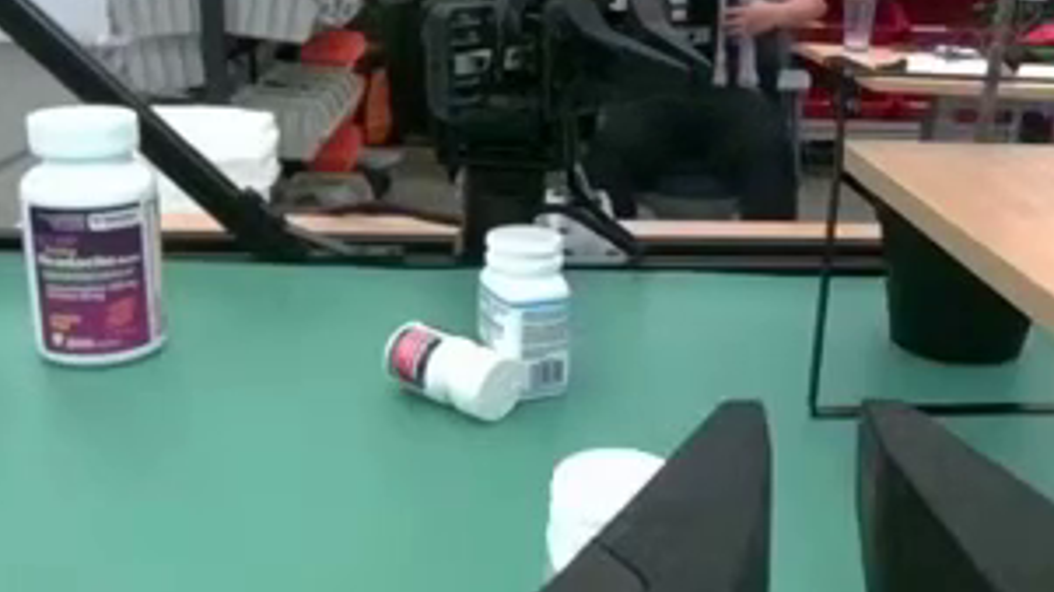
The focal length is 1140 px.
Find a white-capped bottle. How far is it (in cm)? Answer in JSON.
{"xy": [89, 187], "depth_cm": 55.7}
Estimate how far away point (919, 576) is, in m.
0.08
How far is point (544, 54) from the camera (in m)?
0.56
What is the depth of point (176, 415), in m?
0.54
